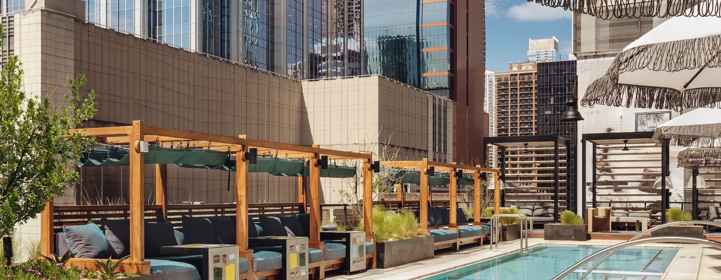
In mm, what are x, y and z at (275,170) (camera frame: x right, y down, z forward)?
(-1240, 449, 10203)

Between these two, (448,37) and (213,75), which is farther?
(448,37)

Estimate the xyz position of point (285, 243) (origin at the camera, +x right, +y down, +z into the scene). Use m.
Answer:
(-0.99, 1.36, 9.15)

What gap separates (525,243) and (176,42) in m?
42.9

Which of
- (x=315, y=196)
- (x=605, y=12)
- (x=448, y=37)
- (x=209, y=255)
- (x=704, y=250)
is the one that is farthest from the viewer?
(x=448, y=37)

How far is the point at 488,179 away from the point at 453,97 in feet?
176

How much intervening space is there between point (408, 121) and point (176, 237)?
3437cm

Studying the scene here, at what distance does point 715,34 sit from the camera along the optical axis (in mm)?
4934

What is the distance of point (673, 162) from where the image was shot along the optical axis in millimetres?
25250

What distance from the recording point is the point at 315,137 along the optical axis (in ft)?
125

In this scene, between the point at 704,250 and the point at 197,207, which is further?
the point at 704,250

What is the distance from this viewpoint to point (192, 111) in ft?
93.9

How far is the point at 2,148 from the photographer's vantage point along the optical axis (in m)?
5.73

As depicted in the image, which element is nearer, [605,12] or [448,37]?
[605,12]

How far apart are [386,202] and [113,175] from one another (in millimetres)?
11299

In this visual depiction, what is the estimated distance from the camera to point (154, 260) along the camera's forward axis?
24.9ft

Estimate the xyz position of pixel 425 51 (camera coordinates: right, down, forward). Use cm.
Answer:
(735, -1012, 7919)

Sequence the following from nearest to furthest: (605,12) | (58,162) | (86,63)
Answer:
(605,12) → (58,162) → (86,63)

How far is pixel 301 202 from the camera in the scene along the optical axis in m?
13.1

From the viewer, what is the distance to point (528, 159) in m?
24.4

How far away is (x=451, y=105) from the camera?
52812mm

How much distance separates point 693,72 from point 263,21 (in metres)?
52.9

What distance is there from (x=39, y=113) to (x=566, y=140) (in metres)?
17.8
